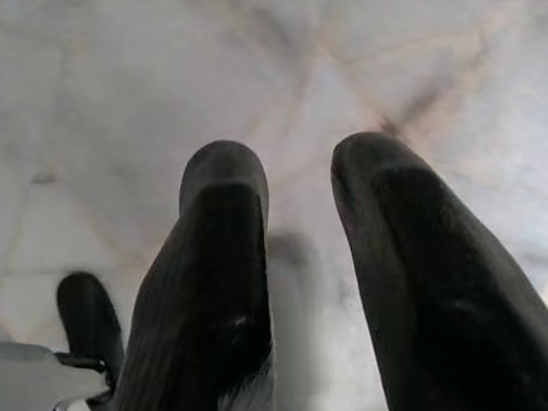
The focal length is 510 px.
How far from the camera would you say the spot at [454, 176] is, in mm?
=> 641 mm
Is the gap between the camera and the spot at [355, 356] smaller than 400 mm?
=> No
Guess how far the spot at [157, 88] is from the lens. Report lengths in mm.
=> 648 mm
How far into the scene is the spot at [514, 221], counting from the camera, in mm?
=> 646 mm
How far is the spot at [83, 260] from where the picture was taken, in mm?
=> 674 mm
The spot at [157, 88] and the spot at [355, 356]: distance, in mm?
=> 429 mm
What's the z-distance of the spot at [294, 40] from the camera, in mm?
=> 634 mm
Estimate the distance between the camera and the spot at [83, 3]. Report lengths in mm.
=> 644 mm
